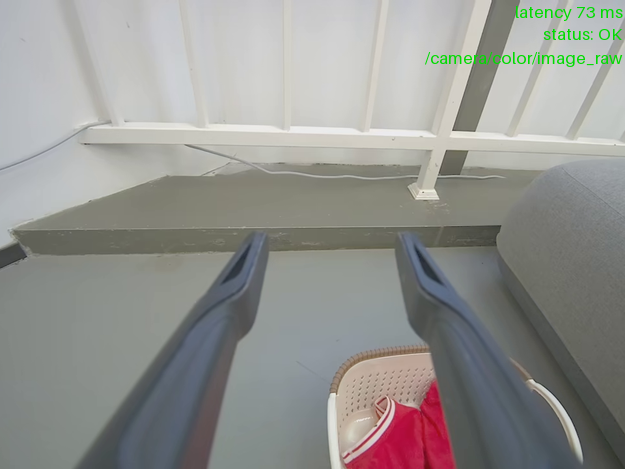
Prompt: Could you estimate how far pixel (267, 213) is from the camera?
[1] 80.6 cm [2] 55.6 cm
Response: [1]

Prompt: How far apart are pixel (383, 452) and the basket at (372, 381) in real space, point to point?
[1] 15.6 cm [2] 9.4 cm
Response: [2]

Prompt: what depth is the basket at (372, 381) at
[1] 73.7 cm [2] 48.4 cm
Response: [2]

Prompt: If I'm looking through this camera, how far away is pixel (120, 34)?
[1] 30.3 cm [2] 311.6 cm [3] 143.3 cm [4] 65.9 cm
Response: [4]

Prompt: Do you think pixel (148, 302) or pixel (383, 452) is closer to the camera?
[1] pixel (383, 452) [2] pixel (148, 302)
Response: [1]

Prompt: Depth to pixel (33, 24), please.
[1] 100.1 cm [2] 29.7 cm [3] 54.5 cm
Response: [3]

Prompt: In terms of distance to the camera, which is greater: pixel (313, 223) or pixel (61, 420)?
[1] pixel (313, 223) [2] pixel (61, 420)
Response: [1]

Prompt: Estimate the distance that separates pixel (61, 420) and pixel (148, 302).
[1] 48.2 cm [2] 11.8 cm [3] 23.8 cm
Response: [3]

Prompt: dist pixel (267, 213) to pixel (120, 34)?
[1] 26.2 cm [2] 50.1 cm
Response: [2]

